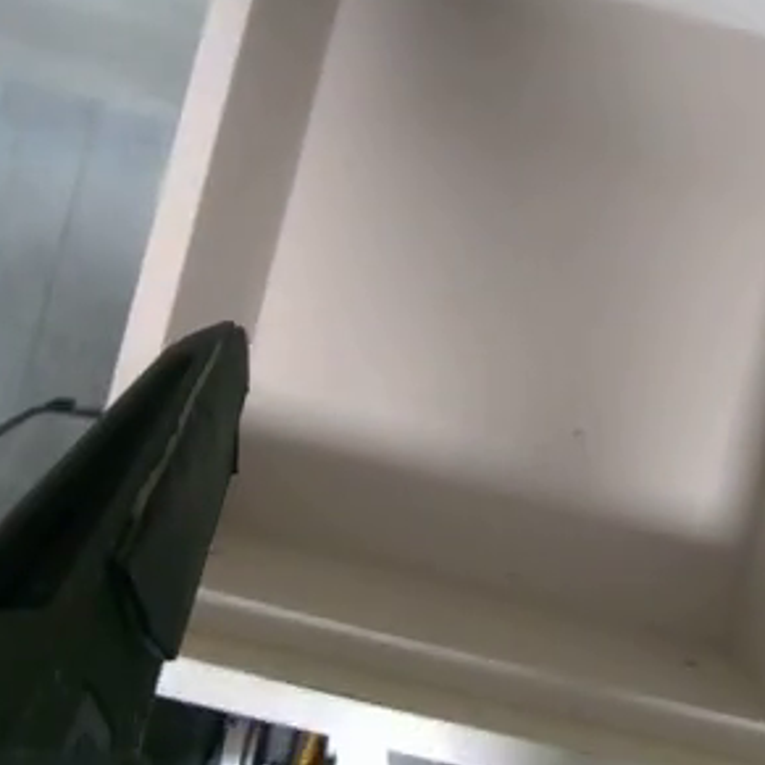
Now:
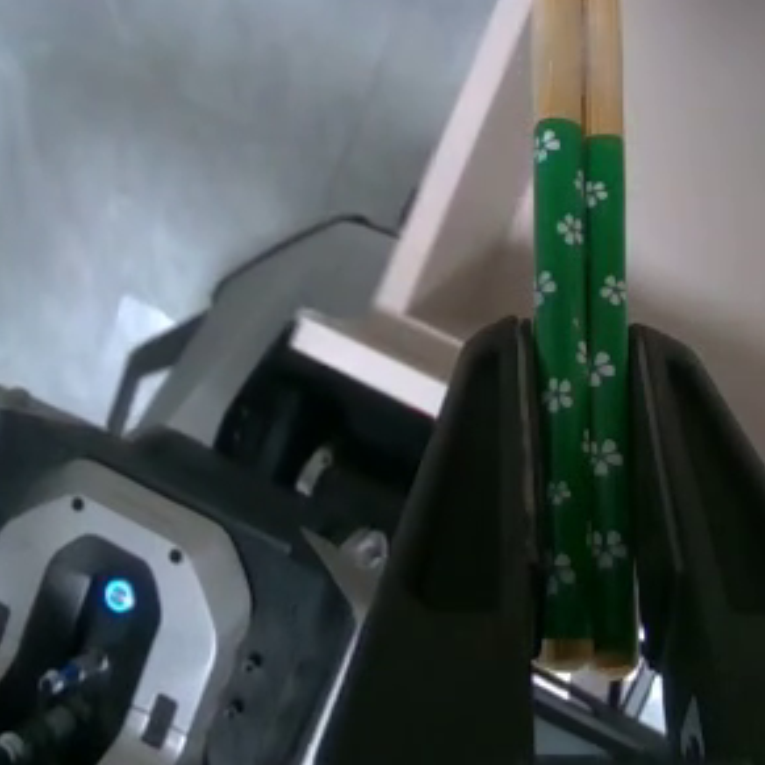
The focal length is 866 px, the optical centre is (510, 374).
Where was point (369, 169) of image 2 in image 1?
[74, 328]
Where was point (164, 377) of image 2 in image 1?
out of view
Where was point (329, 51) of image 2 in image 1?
[4, 202]
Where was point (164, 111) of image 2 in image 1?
out of view
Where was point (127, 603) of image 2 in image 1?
out of view
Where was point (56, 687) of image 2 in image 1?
out of view
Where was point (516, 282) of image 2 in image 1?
[254, 467]
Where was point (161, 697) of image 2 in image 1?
out of view
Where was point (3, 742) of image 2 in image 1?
out of view
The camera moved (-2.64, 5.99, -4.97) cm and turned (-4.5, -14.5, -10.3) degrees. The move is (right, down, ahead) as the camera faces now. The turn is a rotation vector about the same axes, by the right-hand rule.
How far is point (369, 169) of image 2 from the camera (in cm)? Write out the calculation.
Same point in image 1: (74, 328)
Lens distortion: small
Without the rotation = (74, 328) rotated by (4.5, 14.5, 10.3) degrees = (338, 213)
Disparity in y = 213 - 169 = 44 px
Pixels from centre = 213 - 374 = -161 px
Depth = (focal length * move down - pixels from centre * move ahead) / disparity = (866 * 5.99 - (-161) * (-4.97)) / 44 = (5187.34 - 800.17) / 44 = 4387.17 / 44 = 99.7 cm
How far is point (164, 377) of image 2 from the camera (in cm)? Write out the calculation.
Same point in image 1: out of view, so can't triangulate
Depth by eye ≈ 83.4 cm
